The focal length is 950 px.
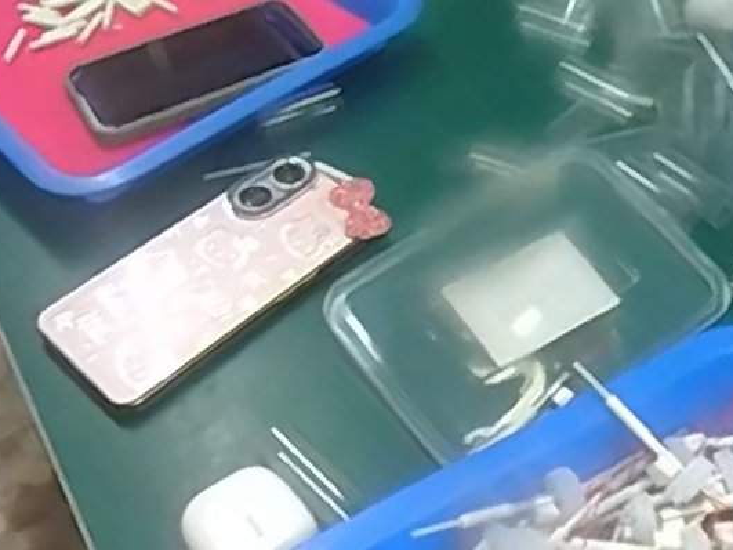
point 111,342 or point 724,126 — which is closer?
point 111,342

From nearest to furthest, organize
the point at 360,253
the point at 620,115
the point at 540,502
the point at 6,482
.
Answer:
the point at 540,502 < the point at 360,253 < the point at 620,115 < the point at 6,482

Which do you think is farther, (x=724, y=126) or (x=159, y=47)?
(x=159, y=47)

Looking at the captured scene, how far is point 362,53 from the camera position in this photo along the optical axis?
0.57 meters

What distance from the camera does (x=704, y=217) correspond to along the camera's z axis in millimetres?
482

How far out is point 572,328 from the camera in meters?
0.44

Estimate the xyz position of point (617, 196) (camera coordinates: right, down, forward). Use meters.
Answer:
(0.127, -0.039, 0.472)

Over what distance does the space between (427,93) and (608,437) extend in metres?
0.27

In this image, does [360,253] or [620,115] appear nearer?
[360,253]

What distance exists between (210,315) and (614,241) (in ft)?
0.65

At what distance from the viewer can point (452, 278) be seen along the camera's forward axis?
1.476ft

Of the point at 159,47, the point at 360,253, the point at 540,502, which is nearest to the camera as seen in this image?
the point at 540,502

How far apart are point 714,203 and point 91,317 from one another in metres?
0.32

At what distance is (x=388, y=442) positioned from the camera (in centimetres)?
42.2

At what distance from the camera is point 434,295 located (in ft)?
1.46

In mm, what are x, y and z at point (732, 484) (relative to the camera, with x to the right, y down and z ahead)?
(142, 81, 362)

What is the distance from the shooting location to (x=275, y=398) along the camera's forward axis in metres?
0.42

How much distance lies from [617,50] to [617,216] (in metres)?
0.16

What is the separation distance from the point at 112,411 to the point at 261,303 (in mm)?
84

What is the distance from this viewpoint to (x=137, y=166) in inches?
19.43

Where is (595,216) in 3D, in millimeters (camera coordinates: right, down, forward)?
(114, -29, 468)

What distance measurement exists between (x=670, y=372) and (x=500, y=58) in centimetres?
26.8

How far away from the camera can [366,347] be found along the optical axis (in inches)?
17.26
